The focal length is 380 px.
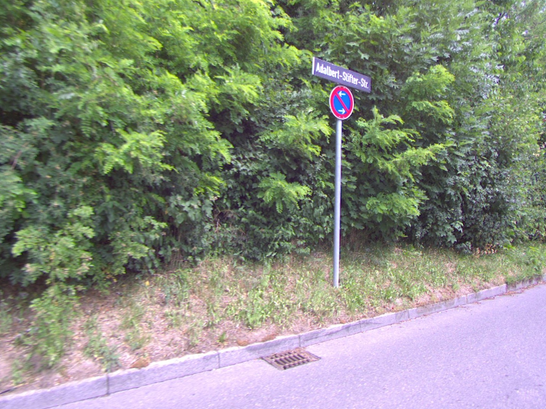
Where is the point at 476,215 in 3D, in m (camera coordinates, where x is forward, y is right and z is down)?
(7.71, 3.98, 0.20)

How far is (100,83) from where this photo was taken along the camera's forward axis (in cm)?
285

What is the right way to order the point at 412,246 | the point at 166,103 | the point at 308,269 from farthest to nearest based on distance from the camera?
the point at 412,246 → the point at 308,269 → the point at 166,103

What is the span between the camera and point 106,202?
10.7 feet

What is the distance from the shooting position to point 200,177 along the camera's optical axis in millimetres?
4547

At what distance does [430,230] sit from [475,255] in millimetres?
1515

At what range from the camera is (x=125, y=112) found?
325 centimetres

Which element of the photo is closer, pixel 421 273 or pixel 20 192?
pixel 20 192

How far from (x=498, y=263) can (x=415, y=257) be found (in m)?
2.50

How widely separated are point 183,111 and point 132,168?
695 millimetres

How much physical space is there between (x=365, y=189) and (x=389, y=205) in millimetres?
431

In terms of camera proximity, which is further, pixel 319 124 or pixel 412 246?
pixel 412 246

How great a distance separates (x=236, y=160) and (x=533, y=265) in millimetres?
7311

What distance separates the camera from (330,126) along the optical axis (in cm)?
555

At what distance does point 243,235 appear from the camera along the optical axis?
508cm

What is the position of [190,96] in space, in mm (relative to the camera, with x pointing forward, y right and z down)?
(3322, -739, -931)

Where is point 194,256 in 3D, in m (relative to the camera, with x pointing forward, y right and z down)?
(4.49, -0.95, 0.60)

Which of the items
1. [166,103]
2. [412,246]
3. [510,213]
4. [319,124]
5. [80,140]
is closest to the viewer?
[80,140]

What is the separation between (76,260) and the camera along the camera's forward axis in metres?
3.26

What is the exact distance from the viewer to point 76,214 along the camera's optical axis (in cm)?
312

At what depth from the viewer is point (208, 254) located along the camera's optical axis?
4824 millimetres

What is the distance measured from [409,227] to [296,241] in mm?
2862

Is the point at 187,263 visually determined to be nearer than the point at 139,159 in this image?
No
